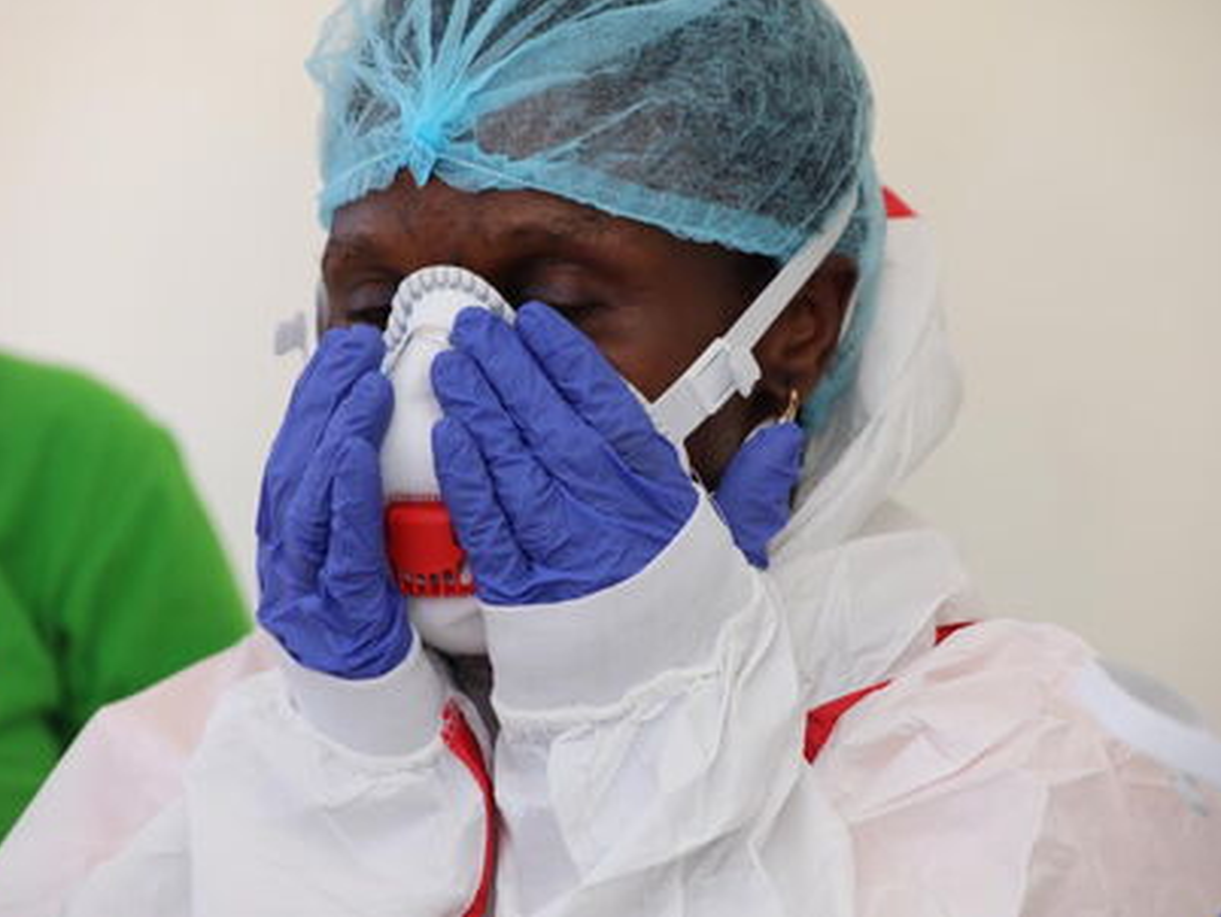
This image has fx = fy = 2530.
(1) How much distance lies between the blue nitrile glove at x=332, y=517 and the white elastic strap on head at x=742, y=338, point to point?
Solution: 181 millimetres
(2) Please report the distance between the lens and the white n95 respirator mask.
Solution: 876 millimetres
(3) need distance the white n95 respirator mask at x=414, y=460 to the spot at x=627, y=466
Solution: 74 millimetres
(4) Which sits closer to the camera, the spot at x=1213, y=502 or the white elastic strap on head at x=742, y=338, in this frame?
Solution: the white elastic strap on head at x=742, y=338
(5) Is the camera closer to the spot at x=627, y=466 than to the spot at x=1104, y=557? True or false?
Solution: true
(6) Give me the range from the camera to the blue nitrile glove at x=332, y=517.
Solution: 869 millimetres
